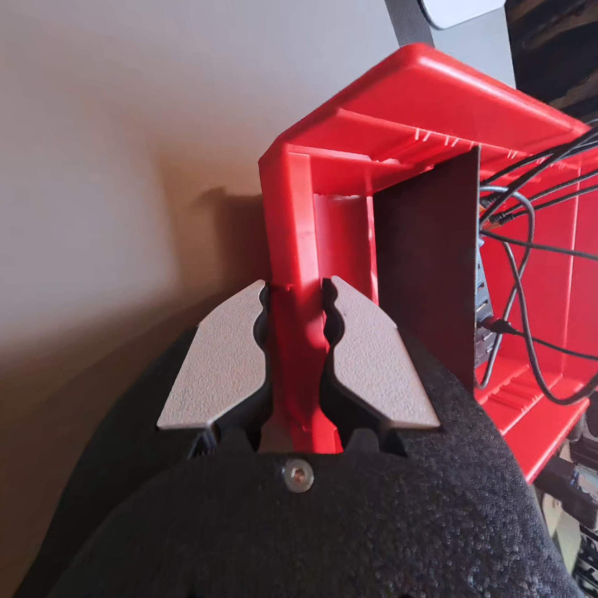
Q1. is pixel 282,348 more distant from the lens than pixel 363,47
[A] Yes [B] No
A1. B

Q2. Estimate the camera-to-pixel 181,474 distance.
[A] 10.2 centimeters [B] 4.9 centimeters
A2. B

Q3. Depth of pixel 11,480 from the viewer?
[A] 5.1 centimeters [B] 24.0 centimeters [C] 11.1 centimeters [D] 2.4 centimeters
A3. C

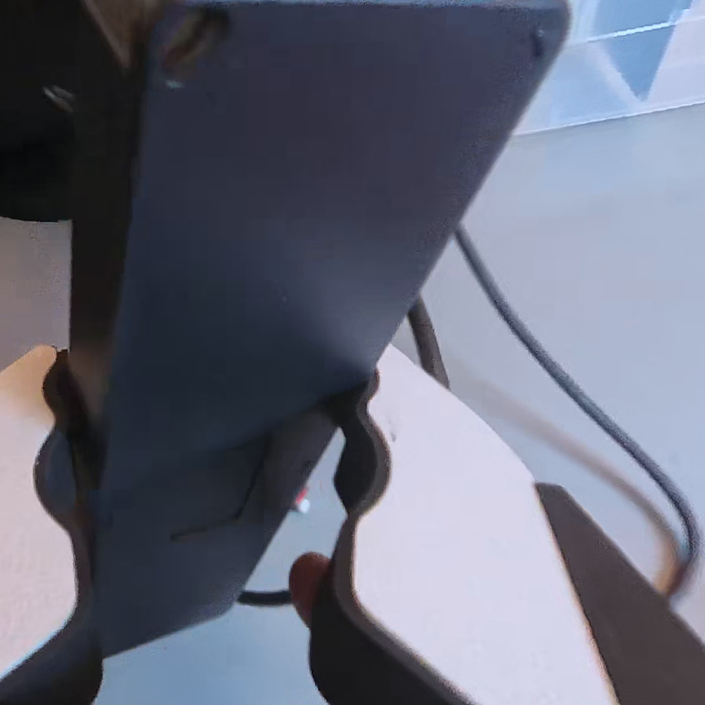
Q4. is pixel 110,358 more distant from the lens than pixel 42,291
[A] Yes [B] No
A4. B

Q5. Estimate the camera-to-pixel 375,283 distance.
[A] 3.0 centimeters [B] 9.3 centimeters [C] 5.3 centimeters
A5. B

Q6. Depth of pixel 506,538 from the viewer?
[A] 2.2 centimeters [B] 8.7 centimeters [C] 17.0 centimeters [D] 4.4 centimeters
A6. B

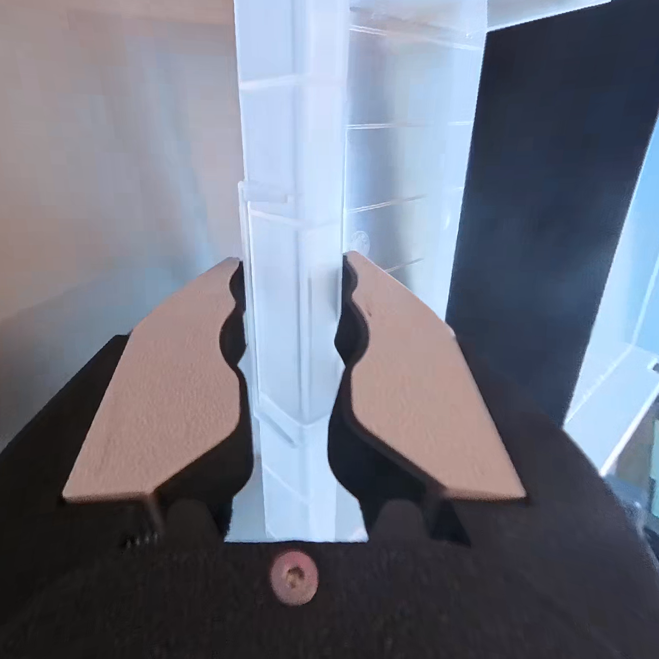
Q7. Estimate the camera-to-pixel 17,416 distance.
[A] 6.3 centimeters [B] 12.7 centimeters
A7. B

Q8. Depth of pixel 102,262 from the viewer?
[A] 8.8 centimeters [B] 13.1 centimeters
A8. B

